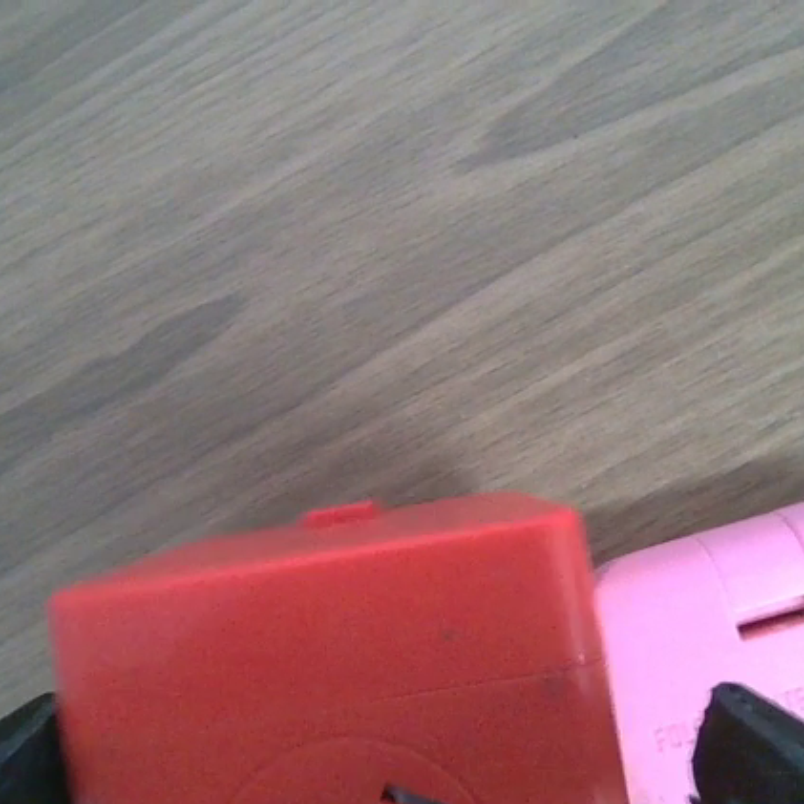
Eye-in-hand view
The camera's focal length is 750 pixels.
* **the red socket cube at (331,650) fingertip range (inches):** 1.1
